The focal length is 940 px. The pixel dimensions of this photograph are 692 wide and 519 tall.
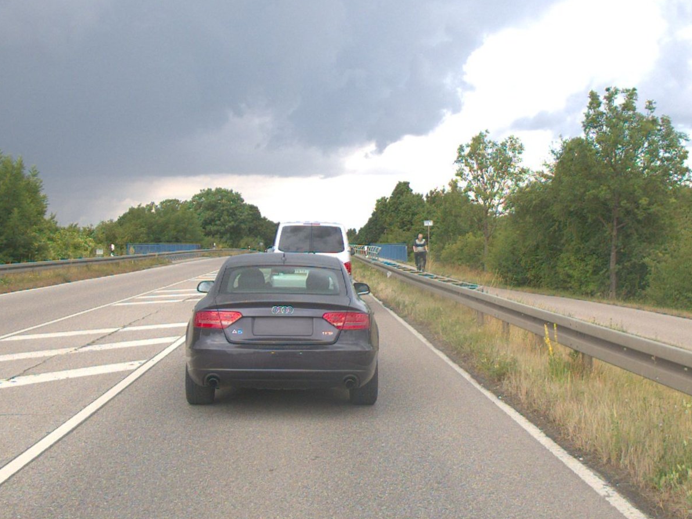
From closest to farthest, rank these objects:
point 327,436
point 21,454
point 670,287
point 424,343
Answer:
point 21,454
point 327,436
point 424,343
point 670,287

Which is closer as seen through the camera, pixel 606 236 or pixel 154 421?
pixel 154 421

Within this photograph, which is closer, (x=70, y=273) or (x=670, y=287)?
(x=670, y=287)

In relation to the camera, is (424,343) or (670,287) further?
(670,287)

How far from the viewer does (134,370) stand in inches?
444

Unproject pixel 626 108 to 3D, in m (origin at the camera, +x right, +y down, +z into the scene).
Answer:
(8.32, -4.26, 27.87)

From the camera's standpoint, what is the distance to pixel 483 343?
40.5 feet

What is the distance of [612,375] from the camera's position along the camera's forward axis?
34.3ft

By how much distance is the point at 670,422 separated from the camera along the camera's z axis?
6.40m

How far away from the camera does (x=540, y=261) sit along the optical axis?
3212cm

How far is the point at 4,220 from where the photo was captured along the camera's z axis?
4139cm

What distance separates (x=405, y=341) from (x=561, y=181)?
15.2 metres

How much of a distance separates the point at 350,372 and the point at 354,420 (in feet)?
1.54

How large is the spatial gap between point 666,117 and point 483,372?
1827cm

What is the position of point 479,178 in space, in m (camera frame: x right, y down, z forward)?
(6.10, -3.53, 42.98)

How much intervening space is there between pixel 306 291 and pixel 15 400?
304cm

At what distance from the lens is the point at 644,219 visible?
29.3 meters

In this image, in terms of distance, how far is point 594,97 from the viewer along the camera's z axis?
2721cm

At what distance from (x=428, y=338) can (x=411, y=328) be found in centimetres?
189

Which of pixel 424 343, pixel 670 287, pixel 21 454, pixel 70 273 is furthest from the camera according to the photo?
pixel 70 273

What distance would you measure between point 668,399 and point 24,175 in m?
37.4

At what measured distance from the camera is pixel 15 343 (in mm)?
14117

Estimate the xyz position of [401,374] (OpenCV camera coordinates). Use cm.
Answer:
(65, 130, 1112)
